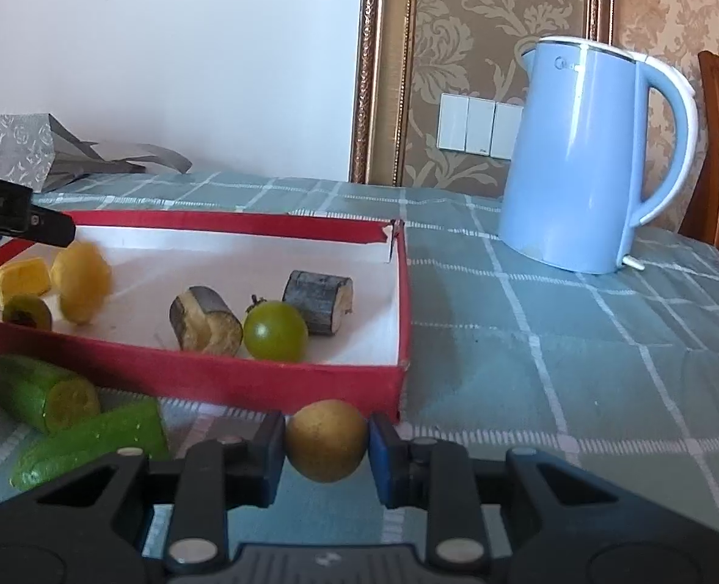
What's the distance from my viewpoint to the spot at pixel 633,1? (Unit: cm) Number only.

59.6

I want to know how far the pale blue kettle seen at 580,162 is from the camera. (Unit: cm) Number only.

40.1

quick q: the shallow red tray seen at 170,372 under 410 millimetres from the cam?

Yes

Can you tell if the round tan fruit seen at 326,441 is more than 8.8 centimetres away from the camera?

Yes

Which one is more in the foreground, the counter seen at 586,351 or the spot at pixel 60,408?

spot at pixel 60,408

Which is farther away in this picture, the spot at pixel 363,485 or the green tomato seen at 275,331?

green tomato seen at 275,331

